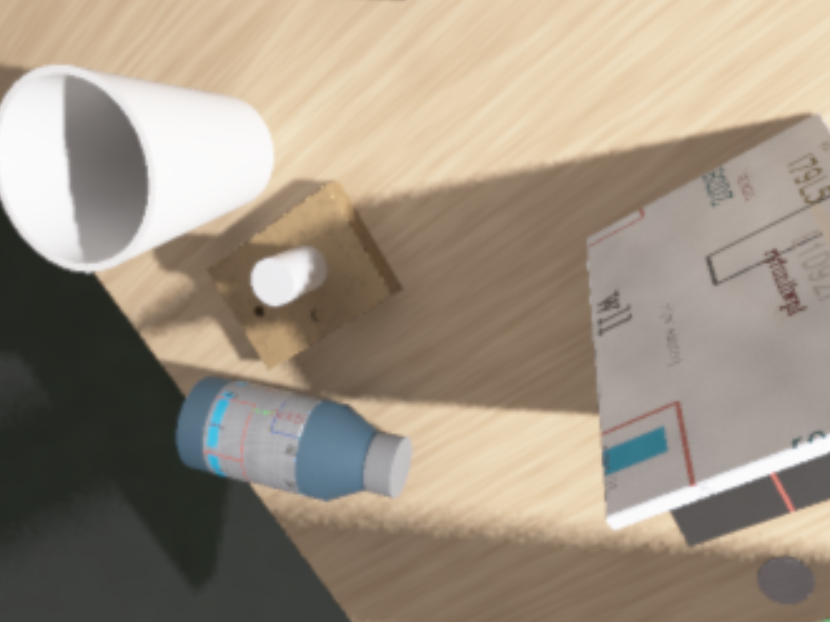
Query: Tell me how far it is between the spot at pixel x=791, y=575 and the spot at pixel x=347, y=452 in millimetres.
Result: 205 mm
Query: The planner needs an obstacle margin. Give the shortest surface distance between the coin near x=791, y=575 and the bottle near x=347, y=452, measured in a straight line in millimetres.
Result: 165 mm
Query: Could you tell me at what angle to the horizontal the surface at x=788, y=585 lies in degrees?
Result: 0 deg
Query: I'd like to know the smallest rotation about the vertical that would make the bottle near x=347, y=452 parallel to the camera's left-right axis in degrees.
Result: 5 deg
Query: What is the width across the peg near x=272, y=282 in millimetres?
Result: 21 mm
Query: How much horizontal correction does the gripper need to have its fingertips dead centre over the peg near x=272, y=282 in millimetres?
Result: 157 mm
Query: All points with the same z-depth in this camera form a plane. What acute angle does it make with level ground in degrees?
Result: 24 deg
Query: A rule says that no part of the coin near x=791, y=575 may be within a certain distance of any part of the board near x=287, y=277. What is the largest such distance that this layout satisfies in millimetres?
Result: 204 mm
